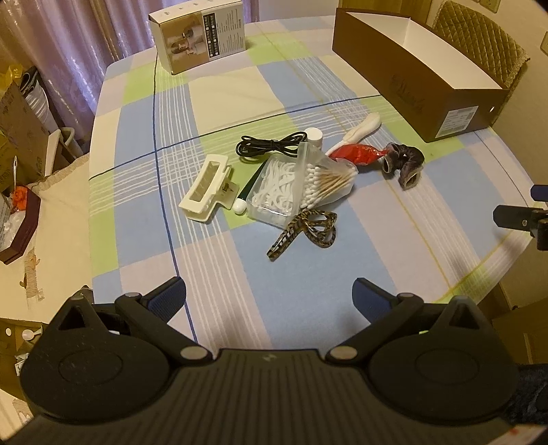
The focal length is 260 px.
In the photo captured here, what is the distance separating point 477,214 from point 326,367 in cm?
38.9

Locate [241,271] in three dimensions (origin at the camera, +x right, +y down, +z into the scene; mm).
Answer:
(-31, 57, 271)

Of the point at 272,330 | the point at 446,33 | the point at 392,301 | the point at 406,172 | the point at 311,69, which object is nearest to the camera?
the point at 392,301

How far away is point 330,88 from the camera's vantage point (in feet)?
1.407

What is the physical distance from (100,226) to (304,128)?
335 mm

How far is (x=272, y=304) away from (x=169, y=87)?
45.0 centimetres

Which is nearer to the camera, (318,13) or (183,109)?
(183,109)

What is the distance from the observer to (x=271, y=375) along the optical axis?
5.3 cm

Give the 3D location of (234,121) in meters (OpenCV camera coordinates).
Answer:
(-0.056, -0.154, 0.385)

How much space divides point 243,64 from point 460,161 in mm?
468

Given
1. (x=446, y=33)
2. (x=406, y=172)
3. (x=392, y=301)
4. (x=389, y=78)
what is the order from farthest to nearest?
(x=446, y=33)
(x=389, y=78)
(x=406, y=172)
(x=392, y=301)

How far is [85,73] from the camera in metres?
1.021

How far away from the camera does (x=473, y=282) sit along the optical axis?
249 millimetres

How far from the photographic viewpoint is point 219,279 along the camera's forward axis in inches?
10.52

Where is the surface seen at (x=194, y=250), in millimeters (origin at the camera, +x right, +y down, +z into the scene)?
(-87, 37, 284)

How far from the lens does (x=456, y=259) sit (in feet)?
0.872

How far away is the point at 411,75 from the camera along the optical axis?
0.326 metres

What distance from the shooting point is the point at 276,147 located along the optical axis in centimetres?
31.1

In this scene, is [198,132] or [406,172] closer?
[406,172]

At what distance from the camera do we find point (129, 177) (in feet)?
1.109

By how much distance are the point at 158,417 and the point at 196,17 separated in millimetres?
569

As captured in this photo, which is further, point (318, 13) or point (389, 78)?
point (318, 13)

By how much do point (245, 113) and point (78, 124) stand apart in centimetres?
158.9
